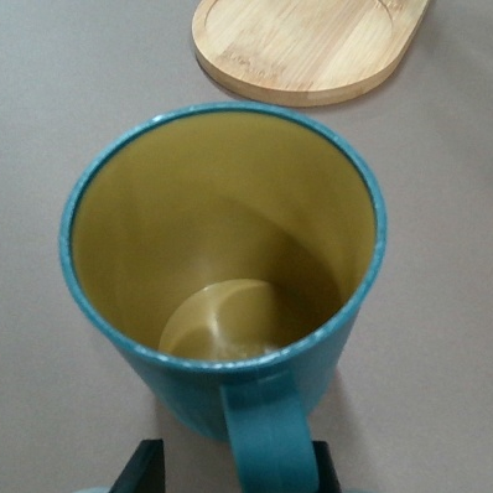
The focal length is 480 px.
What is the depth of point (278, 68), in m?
0.284
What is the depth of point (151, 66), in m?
0.303
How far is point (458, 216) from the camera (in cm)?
24.2
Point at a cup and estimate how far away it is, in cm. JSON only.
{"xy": [224, 229], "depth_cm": 17.7}
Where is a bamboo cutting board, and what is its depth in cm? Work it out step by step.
Position in the image: (287, 52)
Edge pixels: (196, 53), (404, 53)
Apparent size = 404 − 196 = 208 px
Actual size ≈ 12.7 cm
Depth = focal length × actual size ÷ apparent size = 480 × 12.7 ÷ 208 = 29.3 cm
